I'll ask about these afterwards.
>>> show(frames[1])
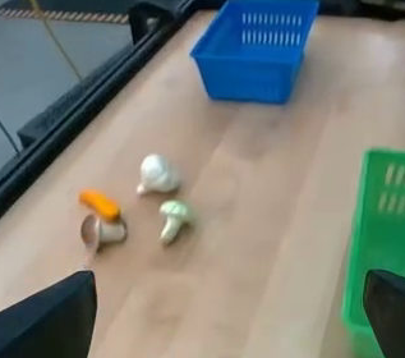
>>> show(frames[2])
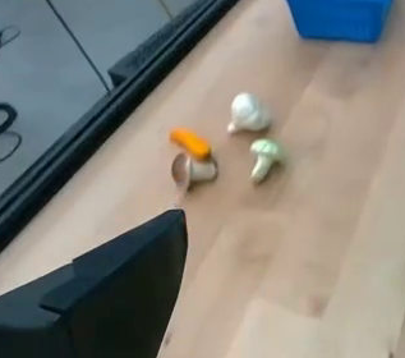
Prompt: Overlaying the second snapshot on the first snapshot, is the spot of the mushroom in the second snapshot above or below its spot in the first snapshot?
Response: above

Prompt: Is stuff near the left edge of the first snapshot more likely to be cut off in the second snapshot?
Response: no

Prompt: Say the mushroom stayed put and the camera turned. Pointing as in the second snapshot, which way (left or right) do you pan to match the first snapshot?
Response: right

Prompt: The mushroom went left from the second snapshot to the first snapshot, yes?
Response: yes

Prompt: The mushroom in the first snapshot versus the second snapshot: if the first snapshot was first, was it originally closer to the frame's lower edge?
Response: yes

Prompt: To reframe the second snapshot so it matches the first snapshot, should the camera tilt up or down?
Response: up

